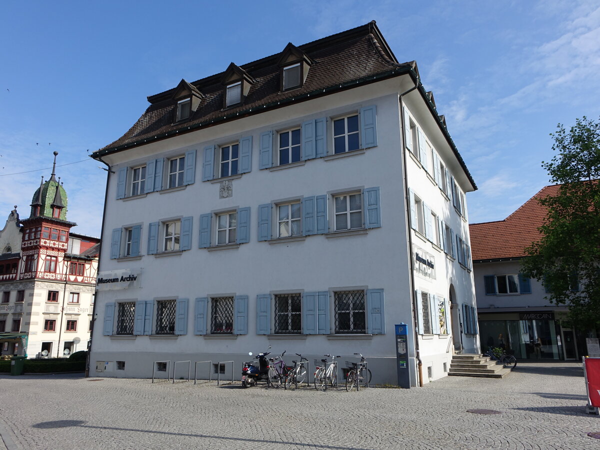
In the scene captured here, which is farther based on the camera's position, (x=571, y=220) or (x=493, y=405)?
(x=571, y=220)

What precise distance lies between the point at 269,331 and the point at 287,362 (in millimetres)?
1262

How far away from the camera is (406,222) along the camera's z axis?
15.5 metres

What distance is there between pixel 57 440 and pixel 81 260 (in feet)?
170

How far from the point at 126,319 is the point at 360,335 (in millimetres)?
11058

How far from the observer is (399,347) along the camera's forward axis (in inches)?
565

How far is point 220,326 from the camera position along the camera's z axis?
1850 centimetres

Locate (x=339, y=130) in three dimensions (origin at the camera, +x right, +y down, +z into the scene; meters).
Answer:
(1.42, -3.39, 17.50)

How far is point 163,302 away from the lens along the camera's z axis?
2014 centimetres

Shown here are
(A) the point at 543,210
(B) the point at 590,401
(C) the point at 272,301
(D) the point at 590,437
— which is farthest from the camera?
(A) the point at 543,210

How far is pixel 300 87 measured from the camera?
18.6m

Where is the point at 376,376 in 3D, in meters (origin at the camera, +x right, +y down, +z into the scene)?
(2.32, 4.57, 14.77)

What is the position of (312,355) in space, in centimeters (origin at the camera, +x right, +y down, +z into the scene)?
(40, 428, 1602)

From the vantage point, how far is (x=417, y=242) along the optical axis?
16.5m

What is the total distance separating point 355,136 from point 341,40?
15.2ft

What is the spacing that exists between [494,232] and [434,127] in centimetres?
1529

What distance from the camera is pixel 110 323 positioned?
2102cm

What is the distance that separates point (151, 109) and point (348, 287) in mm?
14393

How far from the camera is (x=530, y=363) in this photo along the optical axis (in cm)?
2631

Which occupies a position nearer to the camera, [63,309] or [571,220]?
[571,220]

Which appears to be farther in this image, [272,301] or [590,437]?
[272,301]

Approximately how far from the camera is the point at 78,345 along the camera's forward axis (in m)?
52.2

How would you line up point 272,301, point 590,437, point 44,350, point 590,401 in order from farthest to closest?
point 44,350 > point 272,301 > point 590,401 > point 590,437
